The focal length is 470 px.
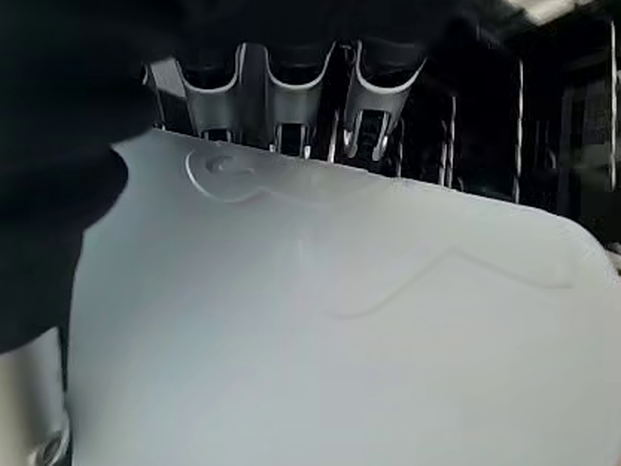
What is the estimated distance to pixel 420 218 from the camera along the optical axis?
0.108 metres

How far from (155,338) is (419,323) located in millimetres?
54

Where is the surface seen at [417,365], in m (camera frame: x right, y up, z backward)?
(0.022, -0.027, -0.099)

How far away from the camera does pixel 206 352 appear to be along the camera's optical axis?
0.089m

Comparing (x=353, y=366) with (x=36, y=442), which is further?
(x=353, y=366)

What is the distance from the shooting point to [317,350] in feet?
0.310

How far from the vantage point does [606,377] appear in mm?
109

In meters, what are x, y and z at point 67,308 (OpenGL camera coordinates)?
(-0.037, -0.012, -0.067)

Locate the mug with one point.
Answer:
(344, 365)

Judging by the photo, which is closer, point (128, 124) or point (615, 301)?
point (128, 124)

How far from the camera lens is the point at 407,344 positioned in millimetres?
99

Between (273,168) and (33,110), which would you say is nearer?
(33,110)

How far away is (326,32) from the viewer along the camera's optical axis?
0.258 feet

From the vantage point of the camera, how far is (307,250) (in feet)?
0.322

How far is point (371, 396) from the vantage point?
0.097m

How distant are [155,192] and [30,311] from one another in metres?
0.041

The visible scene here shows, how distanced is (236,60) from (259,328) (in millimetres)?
73
